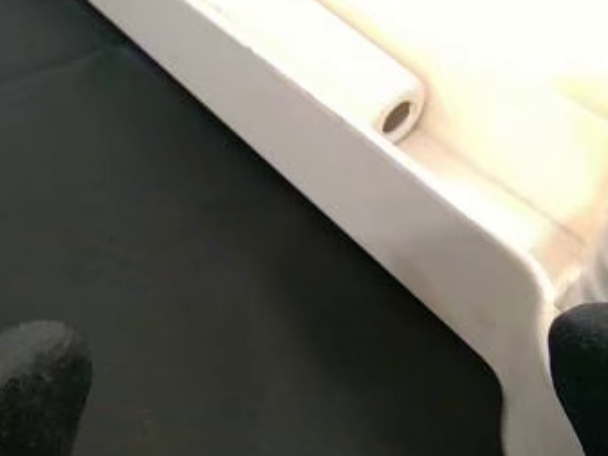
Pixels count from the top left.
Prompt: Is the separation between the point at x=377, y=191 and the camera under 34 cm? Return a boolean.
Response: True

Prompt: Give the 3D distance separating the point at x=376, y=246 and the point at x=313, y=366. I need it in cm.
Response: They're about 4.0 cm apart.

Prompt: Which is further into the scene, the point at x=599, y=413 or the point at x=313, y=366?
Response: The point at x=313, y=366, it's more distant.

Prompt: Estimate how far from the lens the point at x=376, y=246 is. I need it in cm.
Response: 20.2 cm, roughly.

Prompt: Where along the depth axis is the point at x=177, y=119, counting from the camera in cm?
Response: Somewhere near 25.5 cm.

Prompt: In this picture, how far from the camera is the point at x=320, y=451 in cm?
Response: The camera is 16.3 cm from the point at x=320, y=451.

